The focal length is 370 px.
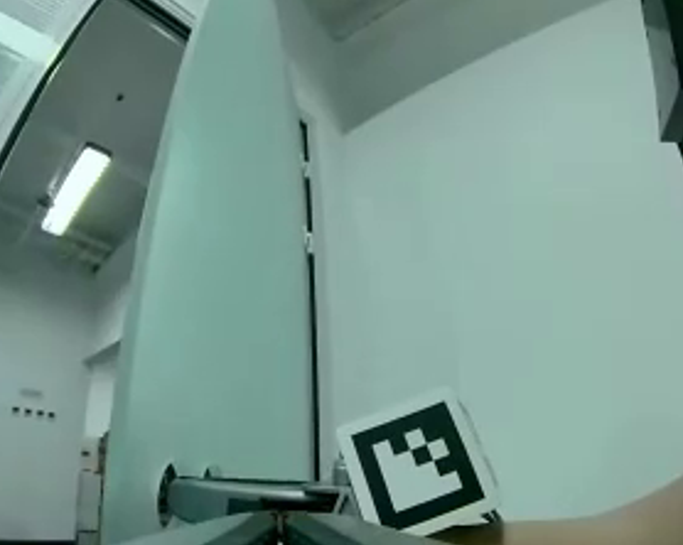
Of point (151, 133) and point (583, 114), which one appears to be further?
point (151, 133)

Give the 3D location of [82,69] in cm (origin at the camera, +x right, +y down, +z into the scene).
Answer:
(-181.9, -158.7, 222.6)

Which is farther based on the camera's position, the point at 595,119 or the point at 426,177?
the point at 426,177

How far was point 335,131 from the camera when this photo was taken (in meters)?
1.68

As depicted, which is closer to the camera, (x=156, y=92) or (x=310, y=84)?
(x=310, y=84)

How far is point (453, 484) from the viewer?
0.16m

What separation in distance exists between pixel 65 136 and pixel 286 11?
7.052 feet

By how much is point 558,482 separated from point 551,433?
12.0 centimetres

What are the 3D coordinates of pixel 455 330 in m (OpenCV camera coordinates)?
(0.336, 0.162, 1.074)

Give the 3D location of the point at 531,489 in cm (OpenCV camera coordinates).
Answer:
(48.6, 50.8, 78.1)

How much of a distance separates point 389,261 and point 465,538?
115.2 cm

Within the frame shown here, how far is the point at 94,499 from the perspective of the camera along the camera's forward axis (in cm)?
261.7

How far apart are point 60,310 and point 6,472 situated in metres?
1.78

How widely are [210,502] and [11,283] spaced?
424.4 centimetres

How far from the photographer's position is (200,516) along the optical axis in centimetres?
18.5

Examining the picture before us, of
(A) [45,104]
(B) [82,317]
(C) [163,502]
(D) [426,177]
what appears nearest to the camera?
(C) [163,502]

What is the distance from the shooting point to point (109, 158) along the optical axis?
6.938ft

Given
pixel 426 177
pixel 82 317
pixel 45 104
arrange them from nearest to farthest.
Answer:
pixel 426 177 → pixel 45 104 → pixel 82 317

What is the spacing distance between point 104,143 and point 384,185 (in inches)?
104.98

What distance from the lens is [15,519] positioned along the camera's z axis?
2.06 m

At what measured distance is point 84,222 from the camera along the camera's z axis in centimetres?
334.6

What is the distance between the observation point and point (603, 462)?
2.383 ft

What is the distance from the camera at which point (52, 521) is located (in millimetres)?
2312
